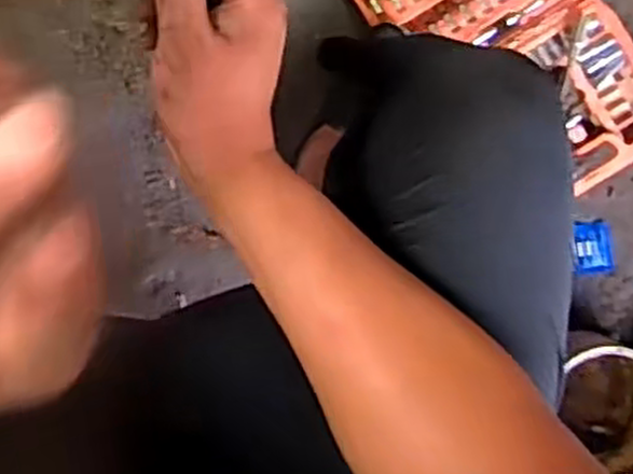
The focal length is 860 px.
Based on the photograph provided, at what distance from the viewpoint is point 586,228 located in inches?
42.47

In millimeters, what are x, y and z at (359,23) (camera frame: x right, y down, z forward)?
(51, -260, 1025)

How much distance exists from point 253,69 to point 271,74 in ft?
0.056

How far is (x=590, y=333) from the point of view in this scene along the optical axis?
1.065 m

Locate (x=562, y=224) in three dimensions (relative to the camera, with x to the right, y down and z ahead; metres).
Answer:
(0.150, -0.009, 0.541)

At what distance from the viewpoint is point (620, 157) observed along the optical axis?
41.75 inches

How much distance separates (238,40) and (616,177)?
29.79 inches

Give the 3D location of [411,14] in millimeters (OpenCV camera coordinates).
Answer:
(114, -270, 1023)

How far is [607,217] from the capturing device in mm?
1092

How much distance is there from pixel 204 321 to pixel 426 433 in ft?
0.522

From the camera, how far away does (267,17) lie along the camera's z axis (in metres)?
0.451

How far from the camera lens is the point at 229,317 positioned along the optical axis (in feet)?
1.796

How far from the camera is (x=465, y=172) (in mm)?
504

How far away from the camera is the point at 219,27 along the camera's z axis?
1.457 feet

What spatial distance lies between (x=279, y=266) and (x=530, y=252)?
0.521 ft

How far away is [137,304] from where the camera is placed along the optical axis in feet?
3.430
